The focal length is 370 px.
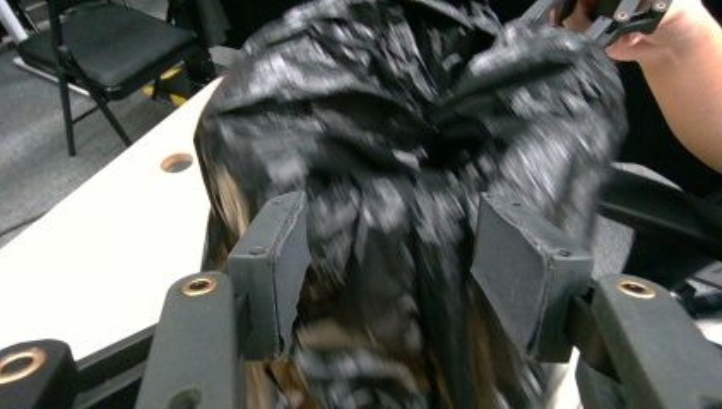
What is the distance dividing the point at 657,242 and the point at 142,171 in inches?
28.46

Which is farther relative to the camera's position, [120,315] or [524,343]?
[120,315]

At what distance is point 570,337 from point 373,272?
78 mm

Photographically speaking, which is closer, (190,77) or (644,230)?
(644,230)

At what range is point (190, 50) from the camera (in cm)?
126.7

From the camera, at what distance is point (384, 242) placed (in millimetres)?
144

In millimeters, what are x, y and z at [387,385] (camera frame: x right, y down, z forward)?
(10, 71, 146)

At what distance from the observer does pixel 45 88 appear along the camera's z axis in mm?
1673

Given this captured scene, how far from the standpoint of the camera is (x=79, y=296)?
0.415 meters

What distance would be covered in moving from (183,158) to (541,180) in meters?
0.545

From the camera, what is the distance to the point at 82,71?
1.032m

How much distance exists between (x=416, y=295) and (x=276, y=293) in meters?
0.081

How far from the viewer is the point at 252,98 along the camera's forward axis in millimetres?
165

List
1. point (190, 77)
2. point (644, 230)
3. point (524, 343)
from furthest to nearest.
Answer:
point (190, 77) > point (644, 230) > point (524, 343)

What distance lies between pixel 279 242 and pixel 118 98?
4.143 feet

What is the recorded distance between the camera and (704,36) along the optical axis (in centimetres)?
33.1

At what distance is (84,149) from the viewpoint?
1.440m

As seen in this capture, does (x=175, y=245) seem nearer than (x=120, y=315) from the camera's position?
No

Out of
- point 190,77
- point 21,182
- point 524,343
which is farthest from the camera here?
point 190,77

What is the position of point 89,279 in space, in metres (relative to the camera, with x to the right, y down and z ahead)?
(-0.317, 0.088, 0.430)

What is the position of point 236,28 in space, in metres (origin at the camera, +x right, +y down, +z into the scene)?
(-0.560, -0.795, 1.664)

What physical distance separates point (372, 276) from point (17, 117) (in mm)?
2043

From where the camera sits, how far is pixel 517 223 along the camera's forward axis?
0.086 meters
